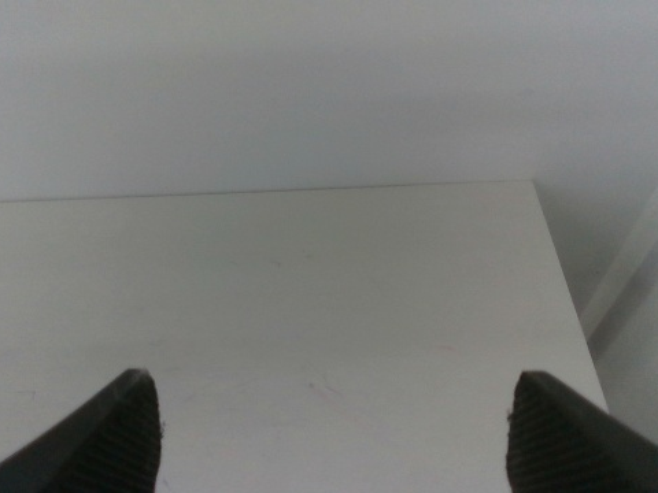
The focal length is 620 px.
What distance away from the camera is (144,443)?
10.7 cm

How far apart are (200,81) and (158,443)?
0.461m

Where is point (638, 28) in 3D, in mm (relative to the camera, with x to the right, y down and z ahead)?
(249, -177, 519)

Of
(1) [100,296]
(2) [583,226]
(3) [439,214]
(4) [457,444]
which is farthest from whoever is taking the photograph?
(2) [583,226]

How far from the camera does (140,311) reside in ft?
1.815

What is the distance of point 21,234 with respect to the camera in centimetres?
61.0

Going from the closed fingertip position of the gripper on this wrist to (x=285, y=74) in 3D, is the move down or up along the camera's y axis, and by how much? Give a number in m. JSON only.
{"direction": "up", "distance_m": 0.181}

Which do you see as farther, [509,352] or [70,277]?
[70,277]

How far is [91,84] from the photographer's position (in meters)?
0.529

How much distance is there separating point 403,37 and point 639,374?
1.548ft

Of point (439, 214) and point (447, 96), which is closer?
point (447, 96)

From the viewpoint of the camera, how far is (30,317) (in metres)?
0.548

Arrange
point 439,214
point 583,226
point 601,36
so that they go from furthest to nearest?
point 583,226
point 439,214
point 601,36

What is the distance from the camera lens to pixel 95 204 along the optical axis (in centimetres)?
63.7

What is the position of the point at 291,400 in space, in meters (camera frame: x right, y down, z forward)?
(-0.031, 0.125, 0.499)

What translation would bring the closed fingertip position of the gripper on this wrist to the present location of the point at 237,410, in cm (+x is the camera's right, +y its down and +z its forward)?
(-7.4, 9.9, 37.5)

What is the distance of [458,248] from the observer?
60.1cm

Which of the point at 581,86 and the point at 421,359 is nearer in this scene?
the point at 421,359

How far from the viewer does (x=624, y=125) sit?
60.0cm

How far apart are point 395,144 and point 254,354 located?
0.243 metres

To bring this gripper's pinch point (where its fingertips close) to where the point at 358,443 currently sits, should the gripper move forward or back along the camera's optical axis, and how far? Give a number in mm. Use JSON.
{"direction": "forward", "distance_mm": 359}

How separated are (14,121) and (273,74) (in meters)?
0.243

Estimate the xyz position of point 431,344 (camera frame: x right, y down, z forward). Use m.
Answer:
(0.087, 0.084, 0.534)

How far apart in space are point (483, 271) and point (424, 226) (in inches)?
2.90

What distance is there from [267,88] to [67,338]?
28.2 centimetres

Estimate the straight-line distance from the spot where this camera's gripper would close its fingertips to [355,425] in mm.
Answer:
383

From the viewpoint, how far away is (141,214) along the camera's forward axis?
62.9cm
